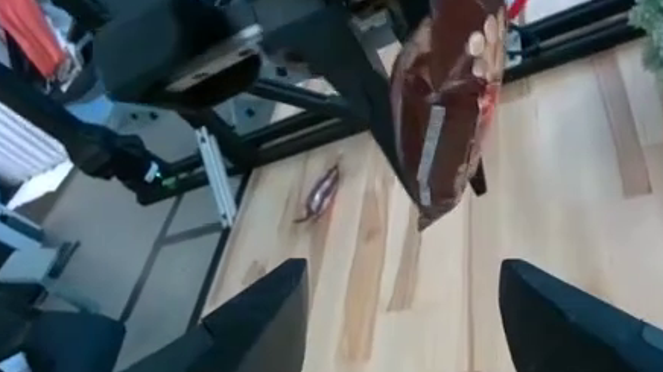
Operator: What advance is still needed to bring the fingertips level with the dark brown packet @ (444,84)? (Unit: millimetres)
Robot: 40 mm
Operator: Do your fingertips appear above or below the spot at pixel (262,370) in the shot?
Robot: above
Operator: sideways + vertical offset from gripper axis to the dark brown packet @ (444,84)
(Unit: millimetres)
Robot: right 9 mm / up 39 mm
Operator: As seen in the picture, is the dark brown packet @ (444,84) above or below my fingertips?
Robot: above
